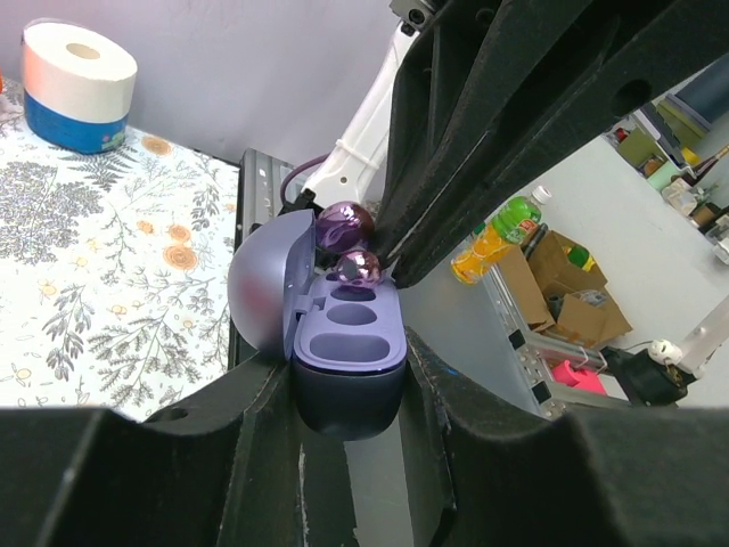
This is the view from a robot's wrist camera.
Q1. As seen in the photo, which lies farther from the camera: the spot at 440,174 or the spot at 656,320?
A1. the spot at 656,320

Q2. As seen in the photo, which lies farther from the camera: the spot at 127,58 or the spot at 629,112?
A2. the spot at 127,58

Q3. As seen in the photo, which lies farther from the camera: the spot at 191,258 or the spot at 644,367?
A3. the spot at 644,367

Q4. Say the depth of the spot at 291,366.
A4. about 10.9 centimeters

